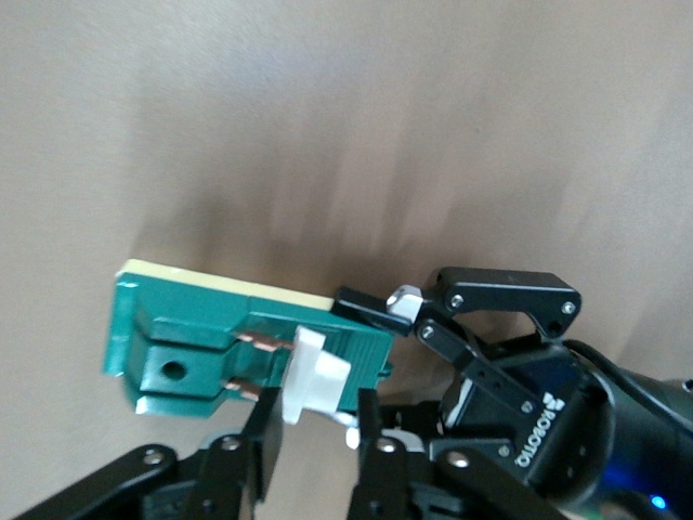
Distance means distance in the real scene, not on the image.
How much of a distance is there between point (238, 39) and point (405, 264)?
0.123 m

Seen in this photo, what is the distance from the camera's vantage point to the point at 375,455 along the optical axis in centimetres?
11.3

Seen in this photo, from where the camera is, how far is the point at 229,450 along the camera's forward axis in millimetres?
115

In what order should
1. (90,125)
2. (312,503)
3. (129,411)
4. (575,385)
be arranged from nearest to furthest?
(90,125), (575,385), (129,411), (312,503)

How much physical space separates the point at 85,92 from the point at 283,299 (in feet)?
0.366

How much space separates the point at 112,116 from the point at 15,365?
0.393ft

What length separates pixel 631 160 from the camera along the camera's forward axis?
21.8cm

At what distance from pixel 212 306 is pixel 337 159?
0.269ft

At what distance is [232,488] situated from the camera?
94 millimetres

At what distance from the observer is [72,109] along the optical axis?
15.9 cm

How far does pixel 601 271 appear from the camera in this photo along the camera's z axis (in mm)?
237

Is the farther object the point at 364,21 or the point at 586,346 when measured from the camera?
the point at 586,346

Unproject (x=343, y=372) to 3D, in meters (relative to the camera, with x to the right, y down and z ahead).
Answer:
(-0.002, 0.044, 0.168)

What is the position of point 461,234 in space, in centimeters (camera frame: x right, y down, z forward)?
(5.7, -1.4, 21.1)

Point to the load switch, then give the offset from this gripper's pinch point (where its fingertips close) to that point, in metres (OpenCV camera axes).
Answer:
[206,332], offset (-0.041, -0.034, -0.013)

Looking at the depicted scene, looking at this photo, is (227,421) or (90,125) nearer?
(90,125)

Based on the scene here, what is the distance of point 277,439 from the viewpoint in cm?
15.3

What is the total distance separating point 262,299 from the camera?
7.08 inches
